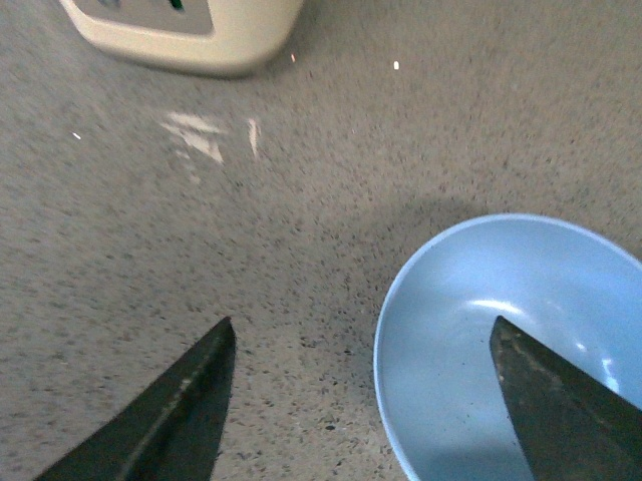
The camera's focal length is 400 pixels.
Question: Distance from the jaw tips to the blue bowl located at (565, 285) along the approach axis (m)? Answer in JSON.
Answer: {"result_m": 0.080}

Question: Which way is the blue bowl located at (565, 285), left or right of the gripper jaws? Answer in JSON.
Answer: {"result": "right"}

